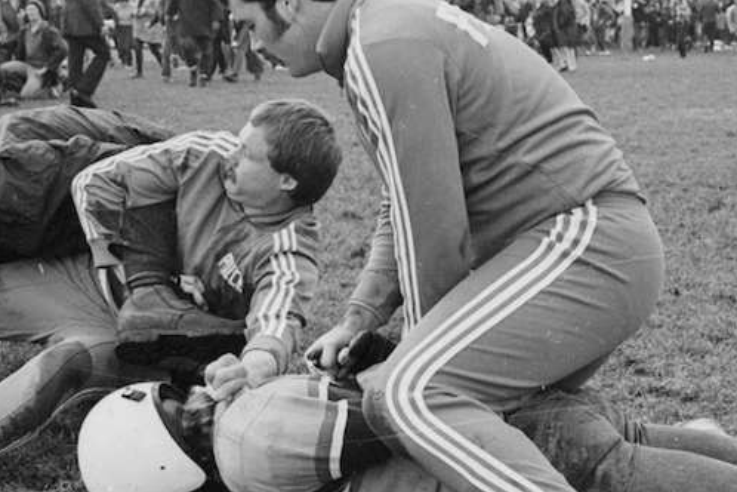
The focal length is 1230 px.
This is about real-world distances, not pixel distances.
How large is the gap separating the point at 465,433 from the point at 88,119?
210cm

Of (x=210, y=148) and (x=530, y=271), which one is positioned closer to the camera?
(x=530, y=271)

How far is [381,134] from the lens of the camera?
2723 millimetres

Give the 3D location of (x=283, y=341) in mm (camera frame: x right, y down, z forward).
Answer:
(-234, 263, 3393)

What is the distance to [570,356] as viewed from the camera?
282 cm

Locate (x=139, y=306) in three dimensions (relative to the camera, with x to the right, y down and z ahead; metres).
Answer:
(-0.65, 0.17, 3.51)

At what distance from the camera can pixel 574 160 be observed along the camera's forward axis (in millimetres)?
2896

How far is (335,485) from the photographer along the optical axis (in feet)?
9.89

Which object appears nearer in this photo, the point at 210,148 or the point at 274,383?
the point at 274,383

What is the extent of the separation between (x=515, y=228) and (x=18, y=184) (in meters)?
1.75

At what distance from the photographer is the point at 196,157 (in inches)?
150

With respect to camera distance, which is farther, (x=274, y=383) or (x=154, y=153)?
(x=154, y=153)

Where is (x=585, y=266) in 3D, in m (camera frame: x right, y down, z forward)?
(0.49, 0.04, 2.81)

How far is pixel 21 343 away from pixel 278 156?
1.52 meters

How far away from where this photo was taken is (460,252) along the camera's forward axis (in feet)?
9.12

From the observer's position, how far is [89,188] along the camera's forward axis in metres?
3.72

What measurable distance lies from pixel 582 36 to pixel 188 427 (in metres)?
29.4

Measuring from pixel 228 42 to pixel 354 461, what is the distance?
1631cm

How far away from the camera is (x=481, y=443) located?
2649 millimetres

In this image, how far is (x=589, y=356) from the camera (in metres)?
2.86

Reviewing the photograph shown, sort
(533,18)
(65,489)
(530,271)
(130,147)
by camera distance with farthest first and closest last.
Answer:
(533,18)
(130,147)
(65,489)
(530,271)

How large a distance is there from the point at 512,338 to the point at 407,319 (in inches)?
13.0

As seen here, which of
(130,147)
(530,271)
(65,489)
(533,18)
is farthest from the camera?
(533,18)
